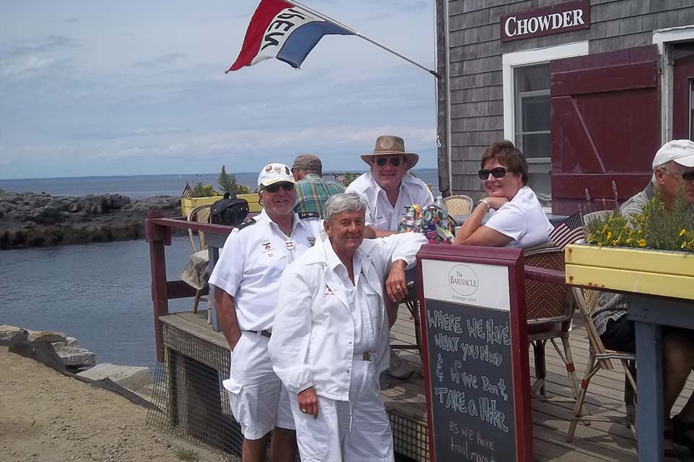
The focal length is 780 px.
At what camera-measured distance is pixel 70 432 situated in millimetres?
6418

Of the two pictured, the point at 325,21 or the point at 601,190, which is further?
the point at 325,21

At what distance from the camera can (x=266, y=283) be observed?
382 centimetres

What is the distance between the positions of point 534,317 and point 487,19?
22.7 ft

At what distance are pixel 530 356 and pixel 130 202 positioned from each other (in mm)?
45595

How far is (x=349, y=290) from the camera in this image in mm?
3291

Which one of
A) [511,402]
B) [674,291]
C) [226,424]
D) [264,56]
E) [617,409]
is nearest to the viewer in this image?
[674,291]

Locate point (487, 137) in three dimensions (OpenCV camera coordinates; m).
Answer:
(1.79, -1.19, 9.91)

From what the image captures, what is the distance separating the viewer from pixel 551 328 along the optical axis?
371 cm

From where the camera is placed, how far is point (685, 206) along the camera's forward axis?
2.71 metres

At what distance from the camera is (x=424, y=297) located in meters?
3.36

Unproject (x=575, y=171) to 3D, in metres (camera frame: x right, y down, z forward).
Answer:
(2.53, -0.66, 8.59)

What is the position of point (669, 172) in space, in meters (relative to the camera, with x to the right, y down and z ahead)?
(1.38, -0.25, 3.32)

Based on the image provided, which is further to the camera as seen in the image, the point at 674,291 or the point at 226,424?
the point at 226,424

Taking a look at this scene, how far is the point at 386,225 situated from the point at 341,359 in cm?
139

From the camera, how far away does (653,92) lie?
7.68m

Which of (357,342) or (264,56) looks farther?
(264,56)

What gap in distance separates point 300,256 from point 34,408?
4.52m

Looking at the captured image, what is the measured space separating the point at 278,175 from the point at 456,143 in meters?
7.01

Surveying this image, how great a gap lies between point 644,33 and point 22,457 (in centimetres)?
696

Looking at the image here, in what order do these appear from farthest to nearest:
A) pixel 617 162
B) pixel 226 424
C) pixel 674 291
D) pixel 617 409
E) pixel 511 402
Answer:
1. pixel 617 162
2. pixel 226 424
3. pixel 617 409
4. pixel 511 402
5. pixel 674 291

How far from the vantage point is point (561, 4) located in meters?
8.74

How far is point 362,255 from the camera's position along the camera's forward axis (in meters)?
3.42
